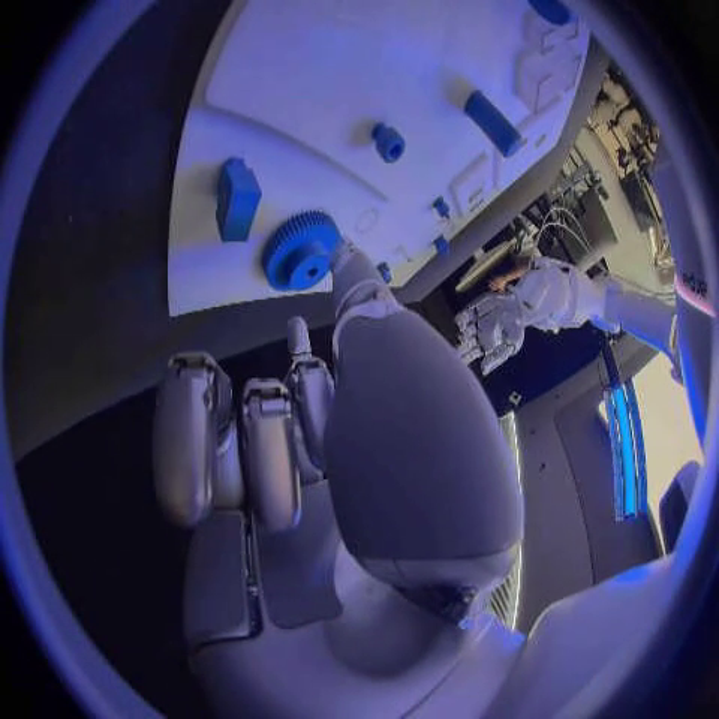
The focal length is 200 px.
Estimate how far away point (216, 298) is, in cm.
12.9
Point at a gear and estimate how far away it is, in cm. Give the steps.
Location: (303, 249)
Edges: (269, 284), (333, 221)
Apparent span = √((333 - 269)² + (284 - 221)²) = 90 px
Real span ≈ 5.7 cm
Depth = focal length × real span / apparent span = 200 × 5.7 / 90 = 12.7 cm
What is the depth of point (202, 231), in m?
0.083
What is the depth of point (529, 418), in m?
1.822
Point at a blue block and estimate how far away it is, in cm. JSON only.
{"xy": [238, 199], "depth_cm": 6.1}
